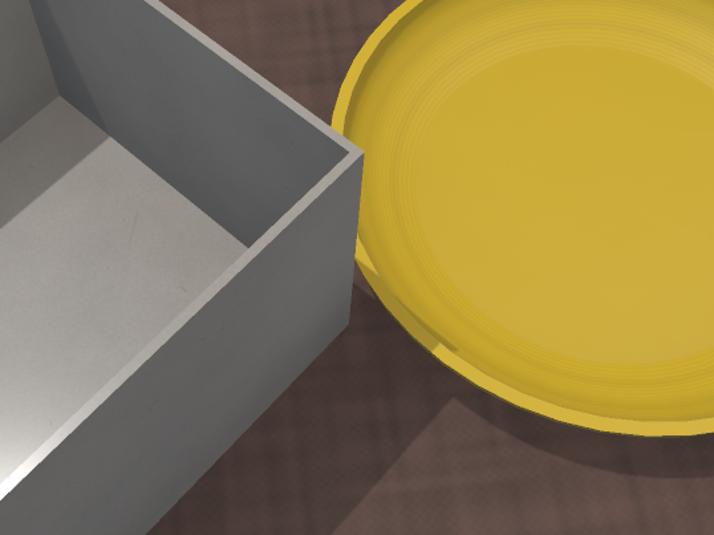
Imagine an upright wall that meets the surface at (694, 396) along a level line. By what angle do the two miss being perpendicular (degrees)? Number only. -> 32
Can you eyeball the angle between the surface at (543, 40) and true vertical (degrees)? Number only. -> 67
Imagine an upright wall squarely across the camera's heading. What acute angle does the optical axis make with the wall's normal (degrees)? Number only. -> 62
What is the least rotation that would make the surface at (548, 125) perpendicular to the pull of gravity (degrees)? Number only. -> 0
